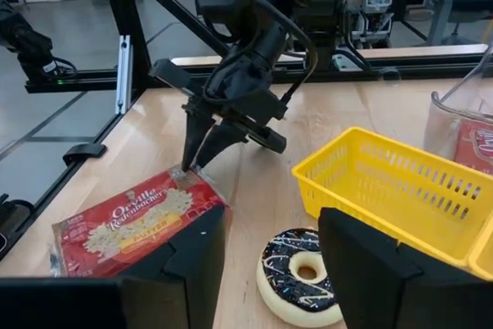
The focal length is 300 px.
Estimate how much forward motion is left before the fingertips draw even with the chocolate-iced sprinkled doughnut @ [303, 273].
10.0 cm more.
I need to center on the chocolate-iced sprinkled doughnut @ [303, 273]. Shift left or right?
Should be right.
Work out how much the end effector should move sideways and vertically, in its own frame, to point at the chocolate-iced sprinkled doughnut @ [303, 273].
Move 4.0 cm right and 11.2 cm down.
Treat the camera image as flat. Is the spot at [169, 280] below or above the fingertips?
In the camera image, the spot at [169, 280] is below the fingertips.
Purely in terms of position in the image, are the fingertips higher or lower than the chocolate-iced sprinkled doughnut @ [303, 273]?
The fingertips are higher in the image.
